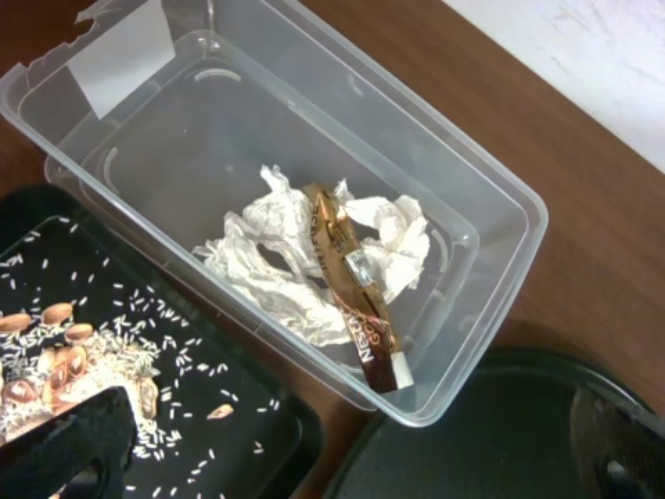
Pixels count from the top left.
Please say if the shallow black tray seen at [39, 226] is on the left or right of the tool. left
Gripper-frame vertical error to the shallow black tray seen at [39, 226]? 2.2in down
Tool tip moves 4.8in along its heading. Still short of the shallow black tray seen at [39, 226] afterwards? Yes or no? yes
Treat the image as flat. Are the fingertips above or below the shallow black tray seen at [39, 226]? below
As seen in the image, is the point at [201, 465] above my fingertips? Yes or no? no
